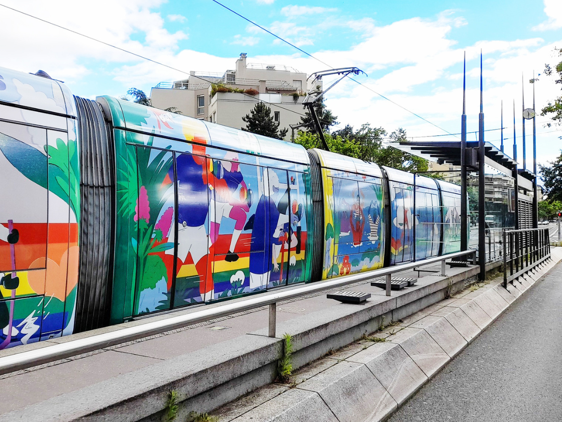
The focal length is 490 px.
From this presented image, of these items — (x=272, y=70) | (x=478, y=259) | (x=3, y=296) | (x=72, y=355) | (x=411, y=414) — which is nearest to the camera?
(x=72, y=355)

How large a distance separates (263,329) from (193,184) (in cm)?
223

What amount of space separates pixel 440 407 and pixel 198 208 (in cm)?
341

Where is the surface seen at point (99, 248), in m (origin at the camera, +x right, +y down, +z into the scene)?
(-1.80, 0.37, 4.76)

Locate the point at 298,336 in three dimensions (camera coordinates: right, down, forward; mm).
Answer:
(157, 1145, 4517)

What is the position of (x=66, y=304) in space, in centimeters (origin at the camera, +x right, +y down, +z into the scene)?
(-197, 85, 440)

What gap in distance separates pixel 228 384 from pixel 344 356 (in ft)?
6.13

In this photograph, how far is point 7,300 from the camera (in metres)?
3.87

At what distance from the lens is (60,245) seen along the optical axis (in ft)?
14.2

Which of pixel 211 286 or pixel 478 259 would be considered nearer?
pixel 211 286

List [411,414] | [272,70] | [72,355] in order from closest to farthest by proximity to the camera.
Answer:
[72,355]
[411,414]
[272,70]

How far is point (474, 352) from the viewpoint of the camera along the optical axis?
700 cm

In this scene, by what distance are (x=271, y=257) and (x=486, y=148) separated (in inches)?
335

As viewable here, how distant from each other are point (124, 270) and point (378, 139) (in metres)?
66.1

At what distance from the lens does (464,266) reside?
12.1 metres

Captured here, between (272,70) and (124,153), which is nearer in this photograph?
(124,153)

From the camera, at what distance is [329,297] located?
6.69m

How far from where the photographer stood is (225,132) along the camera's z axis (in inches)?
273

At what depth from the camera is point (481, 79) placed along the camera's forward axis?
13.9 metres

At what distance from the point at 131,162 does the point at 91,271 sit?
1.24 meters

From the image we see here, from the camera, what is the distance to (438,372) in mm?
5997

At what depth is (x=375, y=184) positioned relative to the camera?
11828 millimetres

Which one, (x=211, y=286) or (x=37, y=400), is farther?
(x=211, y=286)
